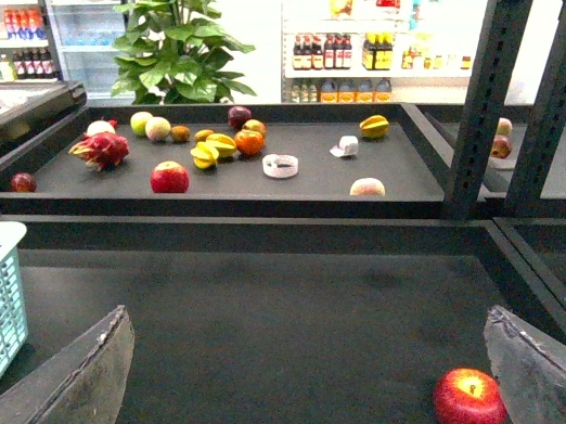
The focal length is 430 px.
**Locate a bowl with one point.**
I don't see any bowl in this image.

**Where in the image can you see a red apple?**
(x=470, y=401)

